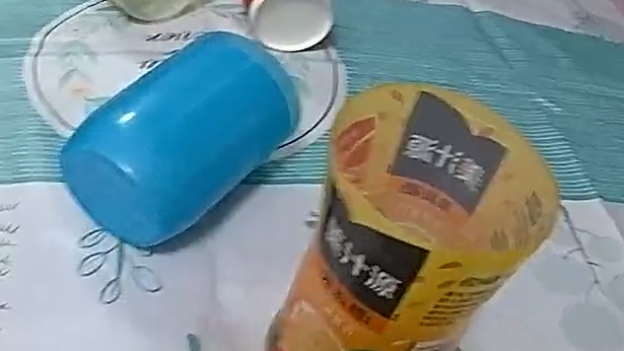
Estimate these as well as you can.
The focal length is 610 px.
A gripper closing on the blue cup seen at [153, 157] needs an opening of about 64 mm.
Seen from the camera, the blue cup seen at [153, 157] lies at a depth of 239 mm.
